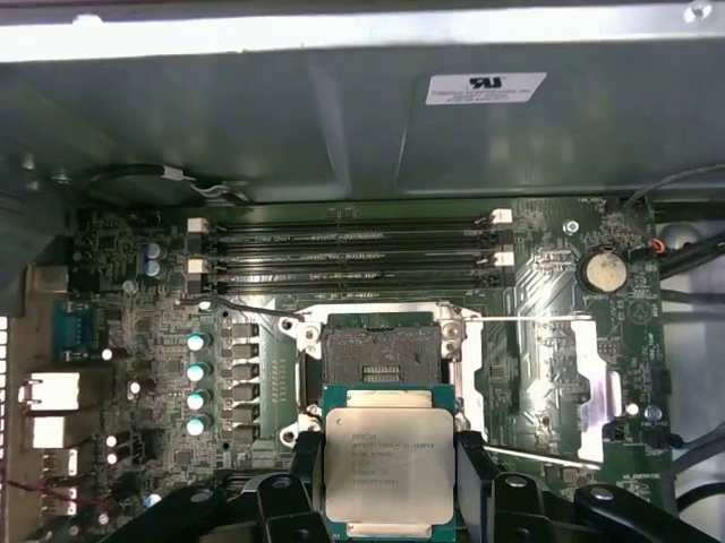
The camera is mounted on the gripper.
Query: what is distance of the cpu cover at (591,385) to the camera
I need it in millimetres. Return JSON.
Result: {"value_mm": 180}
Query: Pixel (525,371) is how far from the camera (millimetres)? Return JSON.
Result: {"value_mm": 225}
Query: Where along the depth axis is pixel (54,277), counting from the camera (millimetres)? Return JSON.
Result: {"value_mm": 208}
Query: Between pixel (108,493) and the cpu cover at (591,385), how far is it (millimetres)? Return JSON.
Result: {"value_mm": 229}
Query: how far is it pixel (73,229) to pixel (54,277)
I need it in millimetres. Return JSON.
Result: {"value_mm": 27}
